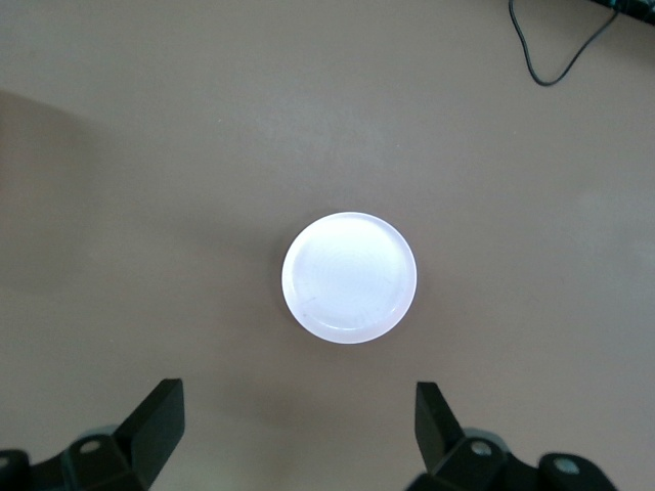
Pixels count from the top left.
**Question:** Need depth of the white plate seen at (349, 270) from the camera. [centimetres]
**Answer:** 55.7 centimetres

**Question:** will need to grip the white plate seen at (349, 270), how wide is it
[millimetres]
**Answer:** 185 millimetres

